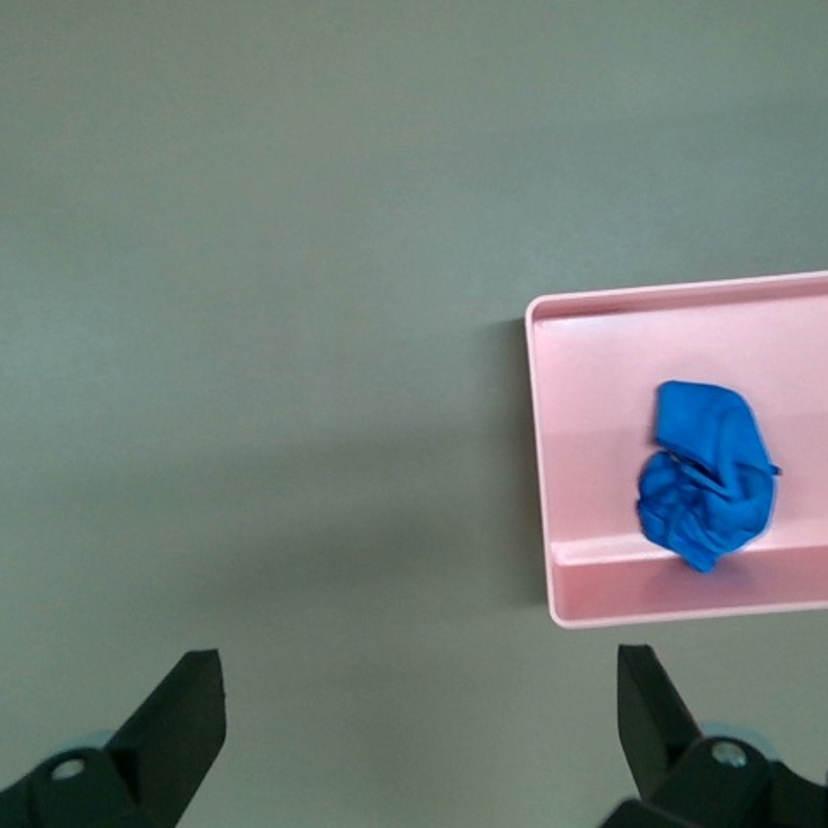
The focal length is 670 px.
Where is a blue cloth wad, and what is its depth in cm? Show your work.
Pixel: (708, 487)
Endpoints: (692, 566), (727, 388)
Size in pixels = sqrt((727 - 692)^2 + (566 - 388)^2) = 181 px
Real size ≈ 14.6 cm
Distance = focal length * real size / size in pixels = 670 * 14.6 / 181 = 54.0 cm
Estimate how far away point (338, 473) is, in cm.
57.2
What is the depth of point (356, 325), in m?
0.555
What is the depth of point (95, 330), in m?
0.564
